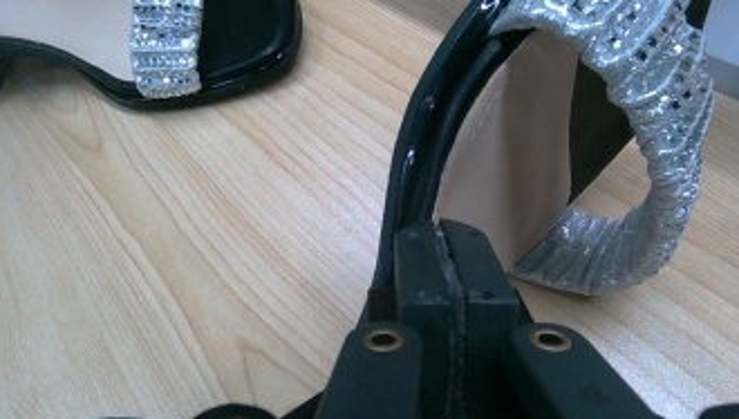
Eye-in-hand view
<question>Distance of the matching black sandal at [547, 108] from the lens?
A) 0.122 metres
B) 0.059 metres
C) 0.526 metres
D) 0.253 metres</question>
<answer>A</answer>
<question>The matching black sandal at [547, 108] and the spot at pixel [310, 106]: distance?
A) 0.067 metres
B) 0.095 metres
C) 0.048 metres
D) 0.134 metres</question>
<answer>D</answer>
<question>Tell me whether the spot at pixel [498, 110] is closer to the camera than the spot at pixel [198, 222].
A) No
B) Yes</question>
<answer>B</answer>
<question>Is the distance from the camera to the spot at pixel [310, 106] greater than the distance to the spot at pixel [108, 361]?
A) No
B) Yes</question>
<answer>B</answer>
